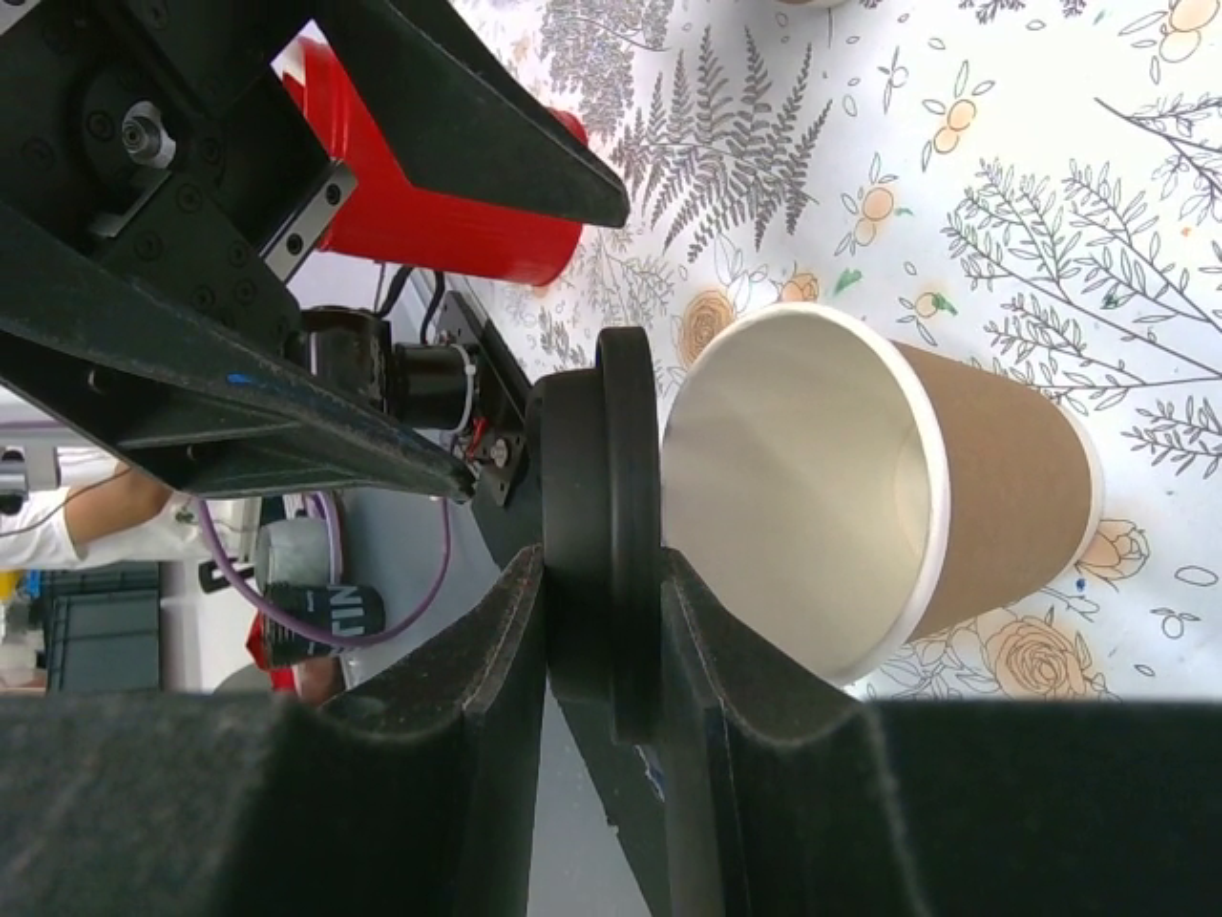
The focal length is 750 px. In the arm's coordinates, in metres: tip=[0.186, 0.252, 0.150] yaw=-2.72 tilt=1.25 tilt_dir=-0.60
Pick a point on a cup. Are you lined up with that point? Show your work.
Cup: at (867, 491)
Going straight down, the gripper lands at: (1000, 549)
Offset right in the picture ≈ -0.034 m
Offset up in the picture ≈ 0.017 m
Picture right, in the arm's axes = (cos(yaw), sin(yaw)) = (cos(-2.72), sin(-2.72)) = (-0.912, -0.409)
Picture up, in the arm's axes = (-sin(yaw), cos(yaw)) = (0.409, -0.912)
Move = offset right * picture right + offset up * picture up = -0.034 * (-0.912, -0.409) + 0.017 * (0.409, -0.912) = (0.038, -0.002) m
Goal = tip + move = (0.186, 0.252) + (0.038, -0.002) = (0.224, 0.250) m
Distance to move = sqrt(0.038^2 + (-0.002)^2) = 0.038 m
Lined up (within 0.02 m)? 0.038 >= 0.02, so no
